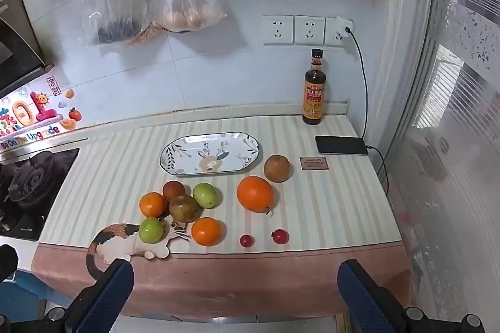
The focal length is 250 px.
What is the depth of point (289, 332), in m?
1.057
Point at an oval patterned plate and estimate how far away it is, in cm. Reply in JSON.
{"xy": [205, 154], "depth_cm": 69.8}
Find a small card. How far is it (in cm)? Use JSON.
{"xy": [308, 163], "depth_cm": 65.0}
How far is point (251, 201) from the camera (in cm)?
53.6
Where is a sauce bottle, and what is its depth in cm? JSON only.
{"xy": [315, 77], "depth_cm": 62.6}
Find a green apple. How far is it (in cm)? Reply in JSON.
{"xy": [205, 194], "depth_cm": 56.1}
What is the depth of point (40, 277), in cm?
51.5
